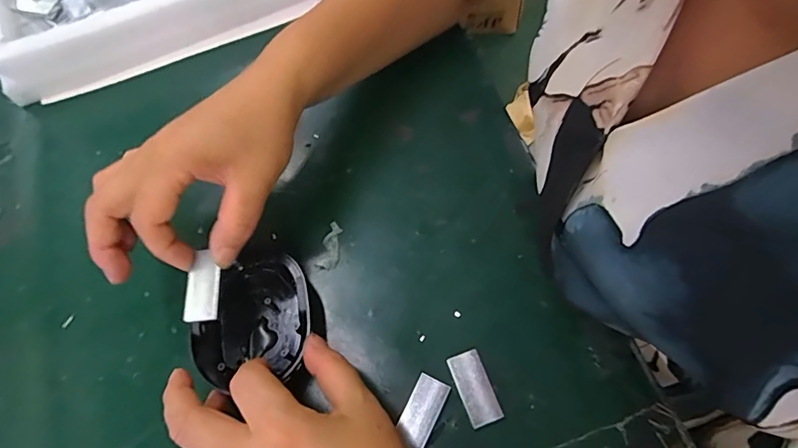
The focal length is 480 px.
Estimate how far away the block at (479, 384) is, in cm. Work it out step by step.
Edges: (460, 353), (490, 424)
Actual span ≈ 4.6 cm
Span in pixels = √((490 - 460)² + (424 - 353)²) = 77 px
Depth = focal length · actual span / span in pixels = 480 · 4.6 / 77 = 28.7 cm
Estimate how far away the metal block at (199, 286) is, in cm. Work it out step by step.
Edges: (206, 249), (199, 322)
Actual span ≈ 4.3 cm
Span in pixels = √((206 - 199)² + (322 - 249)²) = 73 px
Depth = focal length · actual span / span in pixels = 480 · 4.3 / 73 = 28.3 cm
